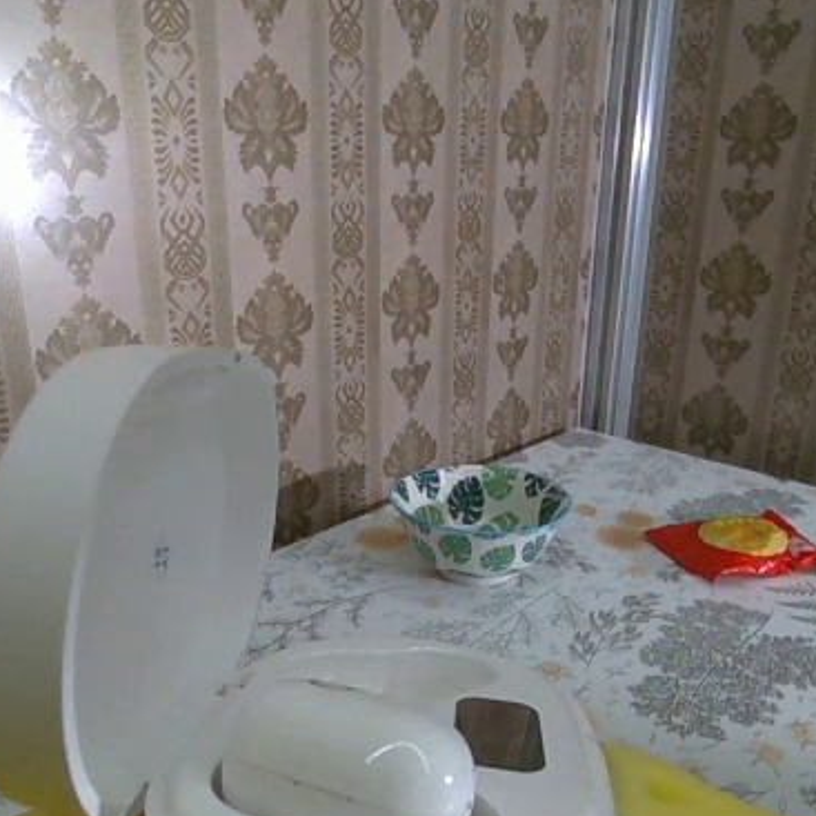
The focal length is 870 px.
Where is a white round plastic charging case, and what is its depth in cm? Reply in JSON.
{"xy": [190, 625], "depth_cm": 9.7}
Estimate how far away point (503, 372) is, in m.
0.82
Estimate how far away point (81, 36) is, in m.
0.46
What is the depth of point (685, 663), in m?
0.50
